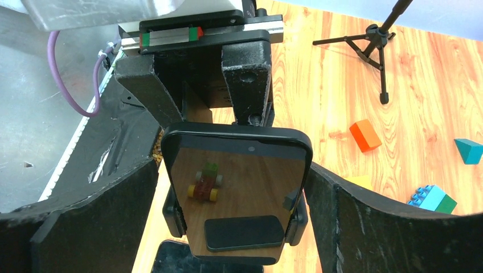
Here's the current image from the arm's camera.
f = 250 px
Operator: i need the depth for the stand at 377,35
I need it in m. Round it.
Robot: 0.45 m
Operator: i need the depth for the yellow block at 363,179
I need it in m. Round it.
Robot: 0.39 m
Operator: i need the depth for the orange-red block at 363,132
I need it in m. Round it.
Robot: 0.41 m
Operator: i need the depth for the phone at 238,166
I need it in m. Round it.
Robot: 0.12 m
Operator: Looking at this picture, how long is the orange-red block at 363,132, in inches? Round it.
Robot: 2 in
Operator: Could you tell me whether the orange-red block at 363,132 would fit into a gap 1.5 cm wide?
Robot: Nope
